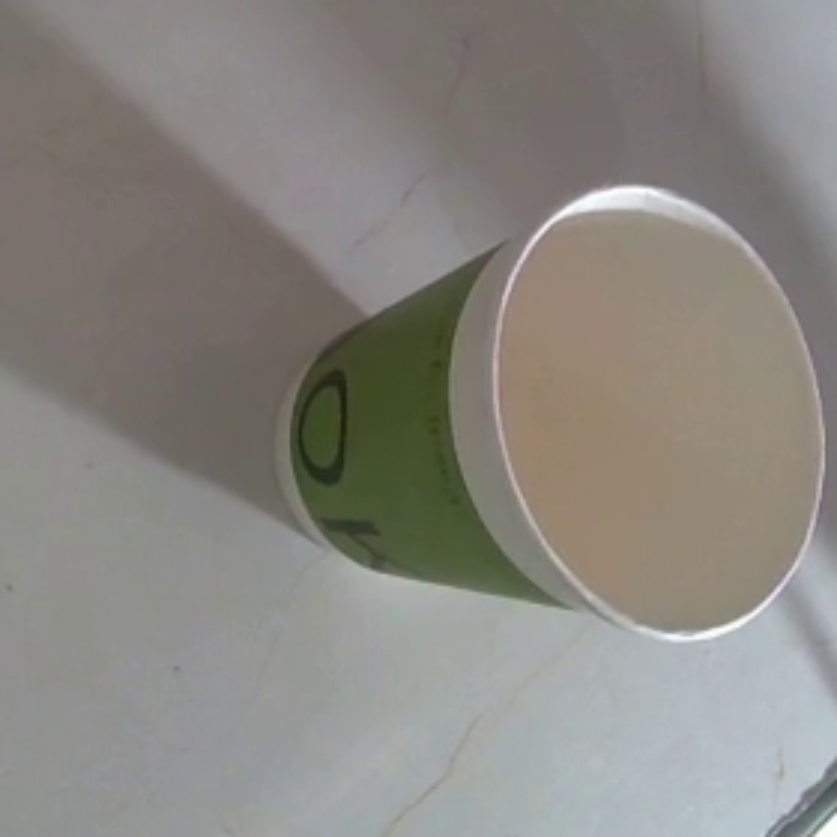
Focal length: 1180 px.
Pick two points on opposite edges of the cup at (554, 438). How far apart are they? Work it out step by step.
Actual span ≈ 8.2 cm
Edges: (518, 597), (611, 189)
Apparent span = √((611 - 518)² + (597 - 189)²) = 418 px
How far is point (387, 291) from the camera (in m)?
0.33
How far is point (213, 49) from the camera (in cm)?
32.2
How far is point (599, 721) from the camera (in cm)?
33.6
